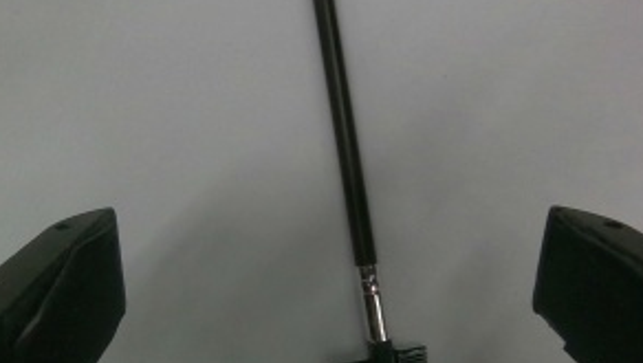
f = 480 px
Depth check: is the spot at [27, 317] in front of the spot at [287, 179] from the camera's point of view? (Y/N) Y
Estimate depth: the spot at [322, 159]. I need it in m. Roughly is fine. 0.13m
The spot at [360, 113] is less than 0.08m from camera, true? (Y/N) N
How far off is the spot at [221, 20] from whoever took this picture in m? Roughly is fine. 0.13m
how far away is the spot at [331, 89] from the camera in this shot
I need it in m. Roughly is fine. 0.13m
